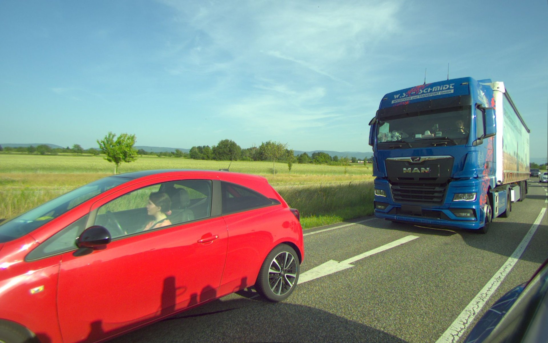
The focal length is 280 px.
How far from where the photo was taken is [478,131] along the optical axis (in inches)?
246

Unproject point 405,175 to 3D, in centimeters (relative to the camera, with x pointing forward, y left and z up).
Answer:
(716, -342, -17)

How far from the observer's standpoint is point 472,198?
6368mm

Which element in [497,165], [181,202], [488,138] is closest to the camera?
[181,202]

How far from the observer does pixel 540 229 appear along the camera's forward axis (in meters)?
7.10

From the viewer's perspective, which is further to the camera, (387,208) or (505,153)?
(505,153)

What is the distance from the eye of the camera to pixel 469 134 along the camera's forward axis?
20.5 feet

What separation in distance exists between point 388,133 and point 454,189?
2.11 metres

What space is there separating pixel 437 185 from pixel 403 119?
2905mm

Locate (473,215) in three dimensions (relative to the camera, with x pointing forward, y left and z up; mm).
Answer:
(6243, -4486, -990)

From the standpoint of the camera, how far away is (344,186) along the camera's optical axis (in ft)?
62.7

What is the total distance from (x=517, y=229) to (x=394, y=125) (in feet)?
12.9

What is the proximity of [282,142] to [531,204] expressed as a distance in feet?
73.7

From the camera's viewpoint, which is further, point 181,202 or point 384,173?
point 384,173

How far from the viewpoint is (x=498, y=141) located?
7767mm

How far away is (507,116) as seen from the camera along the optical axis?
8.51 meters

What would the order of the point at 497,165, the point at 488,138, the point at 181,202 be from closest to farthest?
1. the point at 181,202
2. the point at 488,138
3. the point at 497,165

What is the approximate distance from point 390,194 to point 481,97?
3023 millimetres

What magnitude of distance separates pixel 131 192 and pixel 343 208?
10.2 metres

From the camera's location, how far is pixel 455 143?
20.9ft

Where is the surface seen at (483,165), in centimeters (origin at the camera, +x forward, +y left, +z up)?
(646, -485, 7)

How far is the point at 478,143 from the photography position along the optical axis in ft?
20.4

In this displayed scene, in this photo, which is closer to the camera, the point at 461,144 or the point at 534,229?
the point at 461,144
